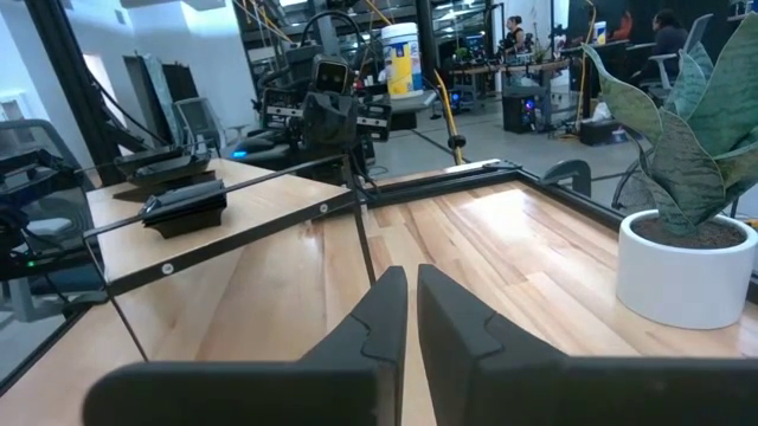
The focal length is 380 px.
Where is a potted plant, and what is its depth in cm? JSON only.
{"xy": [685, 246], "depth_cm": 32.0}
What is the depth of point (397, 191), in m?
0.771
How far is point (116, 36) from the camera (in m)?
4.714
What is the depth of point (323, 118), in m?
0.509
